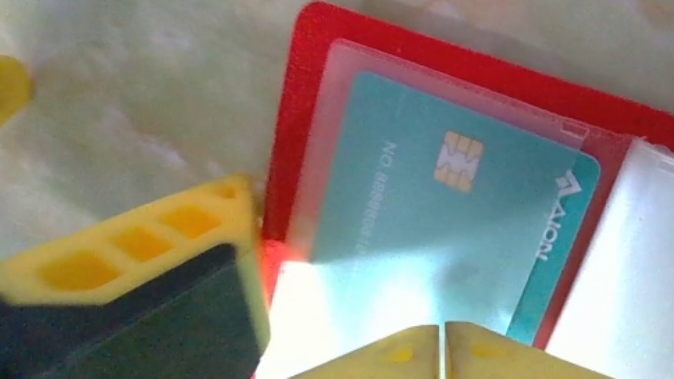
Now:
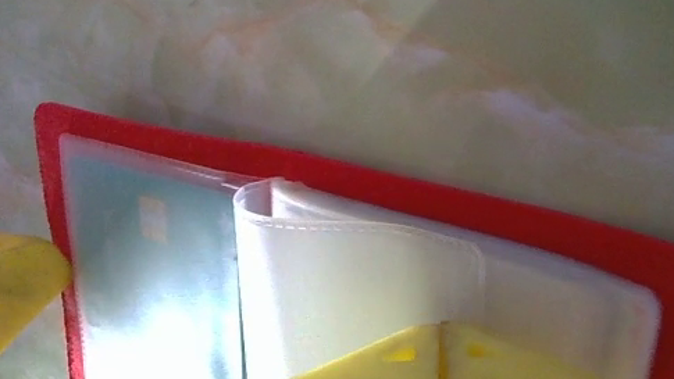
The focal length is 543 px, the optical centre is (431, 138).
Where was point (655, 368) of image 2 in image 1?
out of view
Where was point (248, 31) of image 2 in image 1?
[482, 1]
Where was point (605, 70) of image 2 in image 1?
out of view
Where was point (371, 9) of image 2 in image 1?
out of view
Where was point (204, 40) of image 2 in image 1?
[423, 7]
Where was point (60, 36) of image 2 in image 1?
out of view
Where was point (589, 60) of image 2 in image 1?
out of view
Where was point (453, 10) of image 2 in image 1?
out of view
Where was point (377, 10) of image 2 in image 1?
out of view
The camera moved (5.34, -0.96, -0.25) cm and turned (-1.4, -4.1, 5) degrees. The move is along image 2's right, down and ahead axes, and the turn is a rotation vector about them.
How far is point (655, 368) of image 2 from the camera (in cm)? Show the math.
In image 1: out of view, so can't triangulate
Depth ≈ 8.4 cm
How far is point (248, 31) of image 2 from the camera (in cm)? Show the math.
In image 1: (482, 1)
Lens distortion: small
With the camera's turn undone = (482, 1) rotated by (1.4, 4.1, -5) degrees = (509, -20)
Disparity in x = 509 − 248 = 261 px
Pixels from centre = 509 − 431 = 78 px
Depth = (focal length × move right − pixels from centre × move ahead) / disparity = (543 × 5.34 − 78 × (-0.25)) / 261 = (2899.62 − (-19.5)) / 261 = 2919.12 / 261 = 11.2 cm
